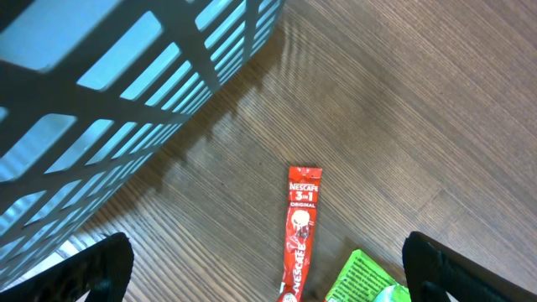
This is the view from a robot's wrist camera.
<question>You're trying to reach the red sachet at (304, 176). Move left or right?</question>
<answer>right</answer>
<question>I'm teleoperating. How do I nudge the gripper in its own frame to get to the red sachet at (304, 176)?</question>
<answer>right: 3.7 centimetres, down: 7.7 centimetres, forward: 17.4 centimetres</answer>
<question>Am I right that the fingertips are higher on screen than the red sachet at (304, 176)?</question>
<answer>no</answer>
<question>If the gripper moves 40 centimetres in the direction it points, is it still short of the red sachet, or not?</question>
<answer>no</answer>
